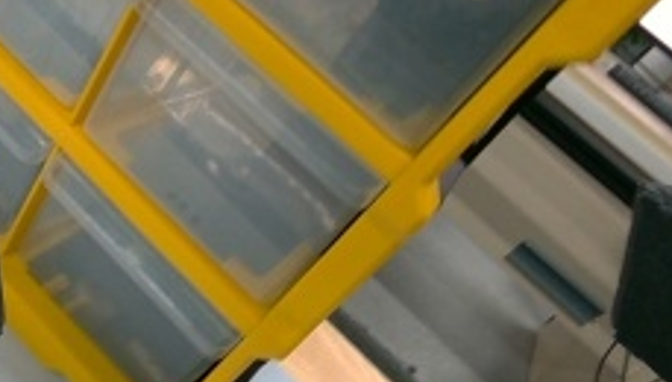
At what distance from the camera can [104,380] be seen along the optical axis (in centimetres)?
30.3

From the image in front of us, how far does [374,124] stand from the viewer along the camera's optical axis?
217mm

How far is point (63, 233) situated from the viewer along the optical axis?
0.979ft

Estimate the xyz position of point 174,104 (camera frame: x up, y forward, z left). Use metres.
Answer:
(0.035, 0.252, 0.066)

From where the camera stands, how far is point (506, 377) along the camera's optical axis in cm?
179.7

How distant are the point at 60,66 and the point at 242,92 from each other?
0.097m

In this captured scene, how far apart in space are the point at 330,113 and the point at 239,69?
40 mm

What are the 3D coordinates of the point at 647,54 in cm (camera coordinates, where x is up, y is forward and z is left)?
(33.7, 165.8, -75.1)

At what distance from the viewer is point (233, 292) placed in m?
0.261

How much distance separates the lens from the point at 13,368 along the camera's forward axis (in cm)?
30.2

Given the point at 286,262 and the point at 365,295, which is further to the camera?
the point at 365,295

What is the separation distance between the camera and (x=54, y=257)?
0.306 meters

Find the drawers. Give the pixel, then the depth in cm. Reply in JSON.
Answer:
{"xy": [215, 107], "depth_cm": 24.5}

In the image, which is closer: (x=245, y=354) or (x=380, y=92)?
(x=380, y=92)

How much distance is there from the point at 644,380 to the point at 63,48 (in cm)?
145.6

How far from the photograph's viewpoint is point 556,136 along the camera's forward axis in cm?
101.6

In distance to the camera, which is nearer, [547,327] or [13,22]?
[13,22]

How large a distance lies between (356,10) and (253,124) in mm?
59
